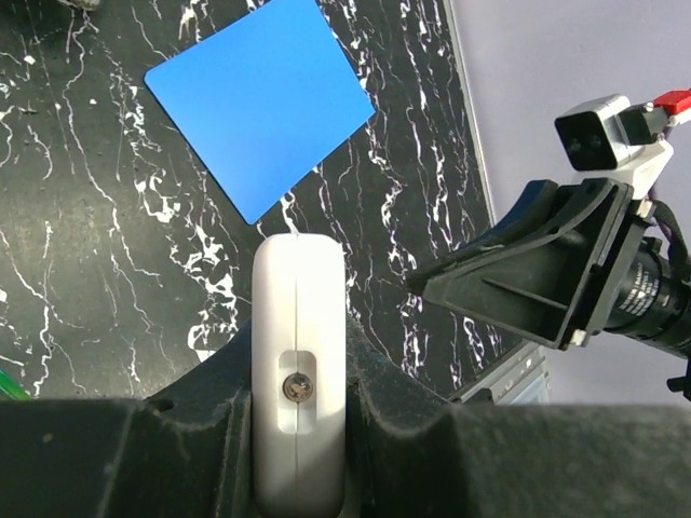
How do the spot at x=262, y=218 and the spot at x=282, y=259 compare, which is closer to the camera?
spot at x=282, y=259
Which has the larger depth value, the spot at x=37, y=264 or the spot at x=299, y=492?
spot at x=37, y=264
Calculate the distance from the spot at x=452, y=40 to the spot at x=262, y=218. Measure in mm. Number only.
485
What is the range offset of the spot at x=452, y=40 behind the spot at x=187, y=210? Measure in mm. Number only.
342
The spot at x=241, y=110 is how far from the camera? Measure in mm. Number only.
444
